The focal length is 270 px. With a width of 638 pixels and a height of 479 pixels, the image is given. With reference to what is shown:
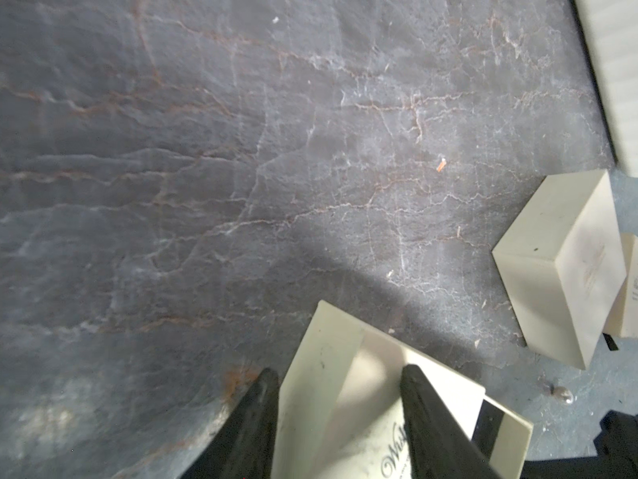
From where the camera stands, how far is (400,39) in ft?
0.421

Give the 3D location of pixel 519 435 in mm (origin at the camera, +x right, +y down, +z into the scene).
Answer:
(121, 110, 155)

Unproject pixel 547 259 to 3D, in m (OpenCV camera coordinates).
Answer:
(0.131, 0.011, 0.144)

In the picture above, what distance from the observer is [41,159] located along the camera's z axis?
0.256 feet

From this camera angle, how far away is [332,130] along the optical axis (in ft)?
0.378

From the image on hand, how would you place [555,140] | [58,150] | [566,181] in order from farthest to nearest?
1. [555,140]
2. [566,181]
3. [58,150]

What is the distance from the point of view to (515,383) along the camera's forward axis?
19.6 cm

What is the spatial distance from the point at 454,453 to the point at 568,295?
0.150 m

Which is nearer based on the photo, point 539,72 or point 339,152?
point 339,152

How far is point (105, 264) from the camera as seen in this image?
0.086 metres

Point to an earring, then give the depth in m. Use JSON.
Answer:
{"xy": [560, 391], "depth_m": 0.220}

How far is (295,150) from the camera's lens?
10.9cm

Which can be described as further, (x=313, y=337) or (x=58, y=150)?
(x=313, y=337)

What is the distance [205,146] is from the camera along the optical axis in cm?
9.5

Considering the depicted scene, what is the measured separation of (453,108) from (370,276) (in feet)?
0.343

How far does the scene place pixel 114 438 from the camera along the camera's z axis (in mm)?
90

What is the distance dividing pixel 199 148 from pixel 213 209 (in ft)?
0.066

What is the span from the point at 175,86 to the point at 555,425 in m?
0.360
